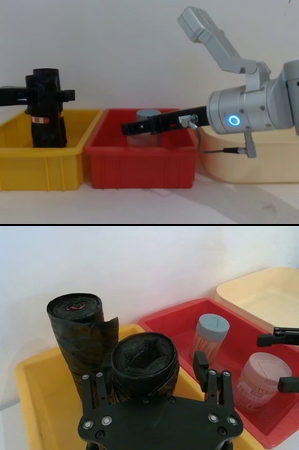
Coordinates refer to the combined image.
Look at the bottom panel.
Please compare pixel (89, 347) and the garbage bag near (145, 361) and say which is nearer to the camera.
Options: pixel (89, 347) | the garbage bag near (145, 361)
Answer: the garbage bag near (145, 361)
Nearer to camera: pixel (111, 269), or pixel (195, 346)?
Options: pixel (111, 269) | pixel (195, 346)
Answer: pixel (111, 269)
the depth at pixel (73, 334)?
Options: 0.151m | 0.080m
Answer: 0.151m
